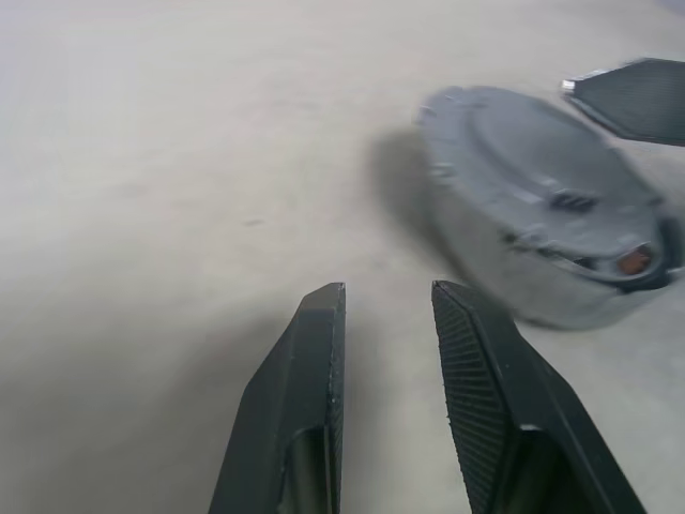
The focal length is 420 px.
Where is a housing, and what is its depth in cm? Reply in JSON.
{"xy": [536, 277], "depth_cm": 12.4}
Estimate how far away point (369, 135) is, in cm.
18.6
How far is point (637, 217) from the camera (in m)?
0.136
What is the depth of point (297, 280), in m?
0.131
